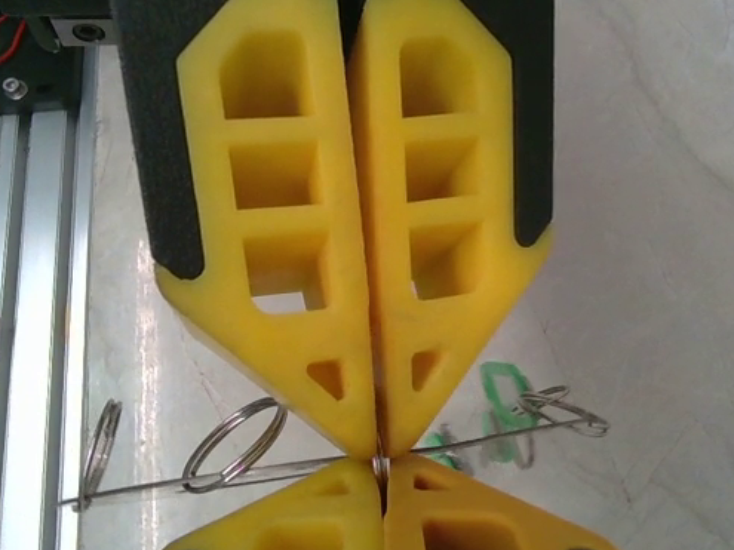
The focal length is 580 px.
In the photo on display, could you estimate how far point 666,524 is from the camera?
29.5cm

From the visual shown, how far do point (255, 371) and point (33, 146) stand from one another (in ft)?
1.176

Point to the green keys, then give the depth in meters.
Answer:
(500,395), 0.315 meters

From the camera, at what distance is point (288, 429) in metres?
0.309

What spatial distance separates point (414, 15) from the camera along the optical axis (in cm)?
7.2

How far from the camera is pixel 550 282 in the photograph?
335mm

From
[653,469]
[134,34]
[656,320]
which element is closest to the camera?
[134,34]

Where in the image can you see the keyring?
(252, 449)

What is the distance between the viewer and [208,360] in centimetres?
31.9

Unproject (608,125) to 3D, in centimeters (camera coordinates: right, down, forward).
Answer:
(15.4, -9.6, 36.8)

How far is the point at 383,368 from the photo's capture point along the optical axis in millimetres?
79

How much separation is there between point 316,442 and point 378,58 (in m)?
0.263

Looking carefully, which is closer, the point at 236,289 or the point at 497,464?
the point at 236,289

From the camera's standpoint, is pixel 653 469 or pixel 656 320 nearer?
pixel 653 469

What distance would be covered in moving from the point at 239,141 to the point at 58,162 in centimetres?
34.1

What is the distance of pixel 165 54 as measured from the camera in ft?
0.216

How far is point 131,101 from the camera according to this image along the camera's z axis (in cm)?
6.7

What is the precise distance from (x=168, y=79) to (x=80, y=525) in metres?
0.297

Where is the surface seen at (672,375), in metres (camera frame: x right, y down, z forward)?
(0.169, 0.056, 0.319)
